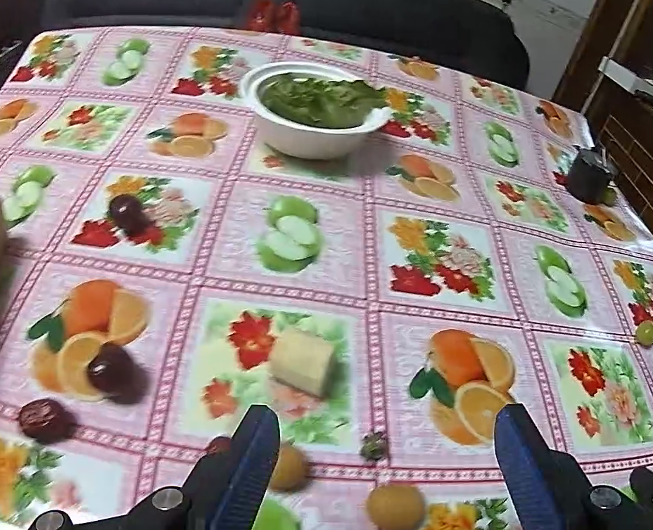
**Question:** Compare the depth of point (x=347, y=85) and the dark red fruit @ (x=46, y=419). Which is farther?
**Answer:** point (x=347, y=85)

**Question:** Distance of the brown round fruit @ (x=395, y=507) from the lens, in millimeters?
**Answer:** 179 millimeters

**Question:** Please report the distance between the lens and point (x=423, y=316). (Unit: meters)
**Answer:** 0.299 meters

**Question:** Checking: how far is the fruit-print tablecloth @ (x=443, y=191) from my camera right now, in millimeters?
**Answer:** 421 millimeters

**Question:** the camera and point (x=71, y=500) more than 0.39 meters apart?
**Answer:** no

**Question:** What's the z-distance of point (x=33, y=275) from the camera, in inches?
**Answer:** 10.2 inches

